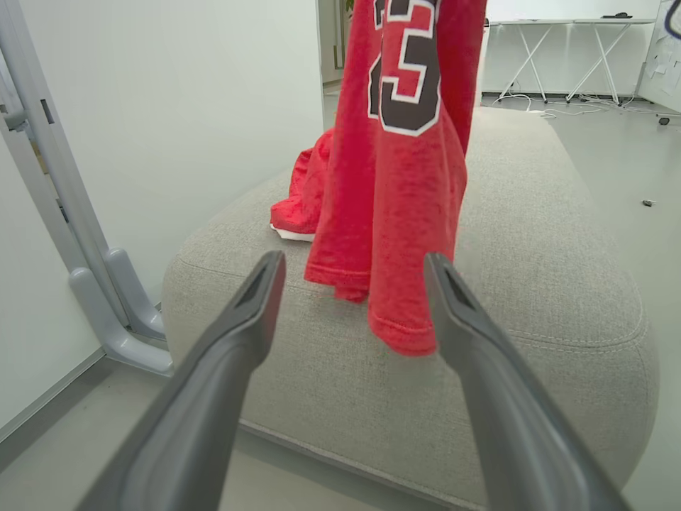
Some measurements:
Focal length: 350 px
For the grey metal frame leg at (111, 283) versus the plain garment at (302, 206), the deeper object is the grey metal frame leg.
Between the spot at (0, 214) and the spot at (188, 106), the more distant from the lens is the spot at (188, 106).
The estimated depth of the spot at (151, 71) from the camera is 61 centimeters.
